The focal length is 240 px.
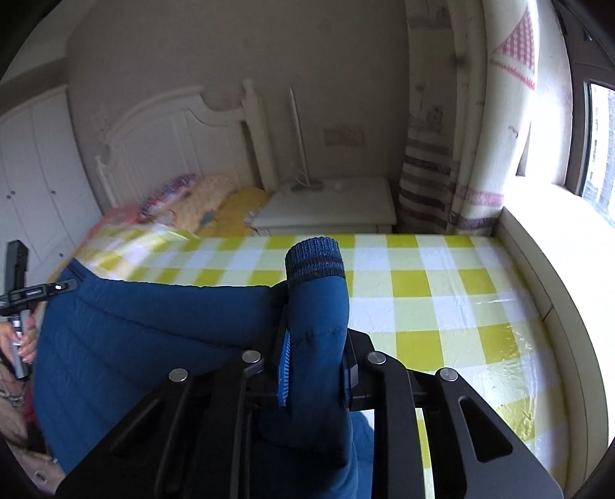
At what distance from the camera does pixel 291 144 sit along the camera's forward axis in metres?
1.03

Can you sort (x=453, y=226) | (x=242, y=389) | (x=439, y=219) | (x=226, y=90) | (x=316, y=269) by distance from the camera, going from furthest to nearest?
(x=226, y=90) → (x=439, y=219) → (x=453, y=226) → (x=316, y=269) → (x=242, y=389)

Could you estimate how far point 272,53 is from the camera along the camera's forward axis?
2.510ft

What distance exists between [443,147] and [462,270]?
1.582 feet

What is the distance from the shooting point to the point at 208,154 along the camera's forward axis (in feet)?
3.60

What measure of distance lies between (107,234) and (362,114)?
43.09 inches

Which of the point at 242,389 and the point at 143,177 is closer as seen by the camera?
the point at 242,389

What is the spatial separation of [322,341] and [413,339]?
0.723ft

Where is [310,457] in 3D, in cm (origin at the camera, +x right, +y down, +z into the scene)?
(0.1, 7.5, 6.3)

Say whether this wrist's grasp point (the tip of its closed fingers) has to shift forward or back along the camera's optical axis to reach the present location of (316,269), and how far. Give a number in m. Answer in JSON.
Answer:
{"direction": "back", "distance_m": 0.024}

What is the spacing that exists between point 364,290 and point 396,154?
87.8 cm

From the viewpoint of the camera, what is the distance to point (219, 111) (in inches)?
37.42

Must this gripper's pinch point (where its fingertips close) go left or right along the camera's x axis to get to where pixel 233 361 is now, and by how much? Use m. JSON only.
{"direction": "left", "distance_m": 0.027}

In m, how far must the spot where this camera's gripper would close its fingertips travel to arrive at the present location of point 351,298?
0.21

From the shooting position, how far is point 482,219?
0.36m

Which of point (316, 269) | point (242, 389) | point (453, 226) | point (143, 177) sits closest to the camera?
point (242, 389)

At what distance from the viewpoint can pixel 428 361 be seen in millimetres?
227

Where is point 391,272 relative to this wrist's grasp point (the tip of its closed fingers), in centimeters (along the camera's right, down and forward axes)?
(12.7, -0.8, 22.2)

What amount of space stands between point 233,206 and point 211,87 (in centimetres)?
64.8

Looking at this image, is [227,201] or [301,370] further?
[227,201]

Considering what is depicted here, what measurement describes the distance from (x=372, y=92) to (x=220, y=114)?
0.72 m

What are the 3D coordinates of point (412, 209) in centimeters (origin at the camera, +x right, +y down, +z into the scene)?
(36.4, -15.7, 76.4)

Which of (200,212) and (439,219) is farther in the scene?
(200,212)

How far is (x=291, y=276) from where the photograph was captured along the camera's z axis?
111mm

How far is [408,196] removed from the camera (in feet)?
2.50

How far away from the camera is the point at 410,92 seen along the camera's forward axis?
0.61 metres

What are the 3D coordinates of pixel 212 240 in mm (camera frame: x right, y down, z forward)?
(-223, -30, 516)
